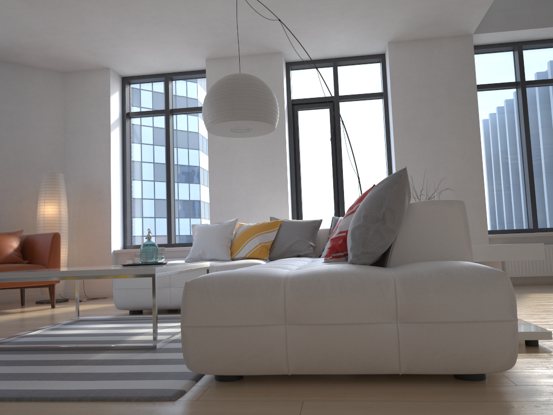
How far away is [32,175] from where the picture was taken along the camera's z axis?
6067 millimetres

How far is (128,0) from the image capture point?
15.3 ft

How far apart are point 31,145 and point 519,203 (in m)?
6.19

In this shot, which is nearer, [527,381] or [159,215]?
[527,381]

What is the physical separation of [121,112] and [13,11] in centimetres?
200

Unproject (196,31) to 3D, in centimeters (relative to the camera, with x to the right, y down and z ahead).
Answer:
(-90, -198, 539)

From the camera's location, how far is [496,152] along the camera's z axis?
6.05 metres

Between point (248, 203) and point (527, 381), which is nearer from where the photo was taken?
point (527, 381)

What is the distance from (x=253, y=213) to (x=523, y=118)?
11.6ft

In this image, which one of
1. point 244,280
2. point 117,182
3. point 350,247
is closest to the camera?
point 244,280

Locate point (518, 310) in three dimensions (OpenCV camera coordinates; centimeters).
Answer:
(178, 76, 353)

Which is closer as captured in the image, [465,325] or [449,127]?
[465,325]

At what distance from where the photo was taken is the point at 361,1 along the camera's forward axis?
16.0ft

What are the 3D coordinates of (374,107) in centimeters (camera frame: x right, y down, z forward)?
(129, -132, 629)

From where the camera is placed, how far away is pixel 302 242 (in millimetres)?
4622

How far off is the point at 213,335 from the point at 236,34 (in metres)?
4.45

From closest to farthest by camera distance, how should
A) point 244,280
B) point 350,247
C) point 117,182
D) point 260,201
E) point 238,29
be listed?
point 244,280, point 350,247, point 238,29, point 260,201, point 117,182

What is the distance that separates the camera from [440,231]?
2248 mm

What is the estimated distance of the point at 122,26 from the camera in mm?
5212

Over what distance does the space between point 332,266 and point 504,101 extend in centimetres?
515

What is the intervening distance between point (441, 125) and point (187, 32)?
315 centimetres

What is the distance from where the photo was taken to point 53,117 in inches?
247

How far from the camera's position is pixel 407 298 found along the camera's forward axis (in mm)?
1752
